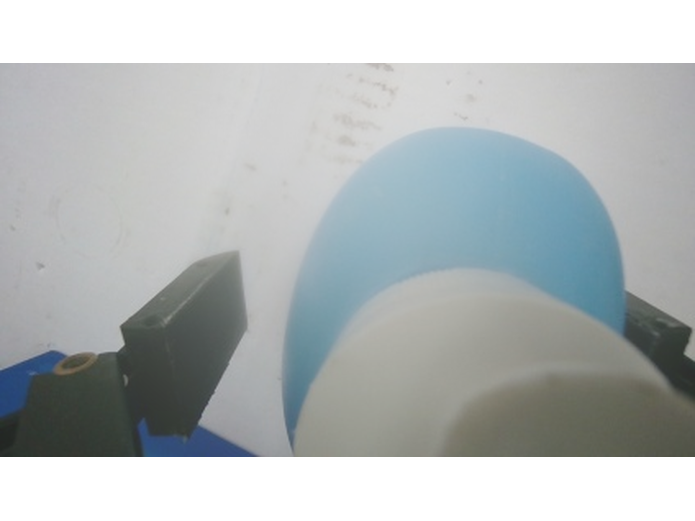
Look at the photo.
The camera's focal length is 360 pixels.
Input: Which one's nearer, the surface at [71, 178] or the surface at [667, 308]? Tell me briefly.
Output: The surface at [667, 308] is nearer.
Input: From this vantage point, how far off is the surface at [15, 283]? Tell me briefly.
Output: Around 25.6 cm.
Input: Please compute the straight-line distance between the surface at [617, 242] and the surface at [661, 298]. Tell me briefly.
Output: Approximately 4.3 cm.
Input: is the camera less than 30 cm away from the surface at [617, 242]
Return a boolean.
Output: true
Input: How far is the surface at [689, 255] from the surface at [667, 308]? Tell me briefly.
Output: Somewhere around 3.1 cm.
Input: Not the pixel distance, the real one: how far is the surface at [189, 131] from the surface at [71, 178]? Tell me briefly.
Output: About 9.2 cm, straight-line.
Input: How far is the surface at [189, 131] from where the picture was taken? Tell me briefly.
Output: The depth is 22.0 cm.
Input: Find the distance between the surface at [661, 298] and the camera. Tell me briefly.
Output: 19.9 cm or so.
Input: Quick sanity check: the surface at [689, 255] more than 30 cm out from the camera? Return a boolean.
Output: false
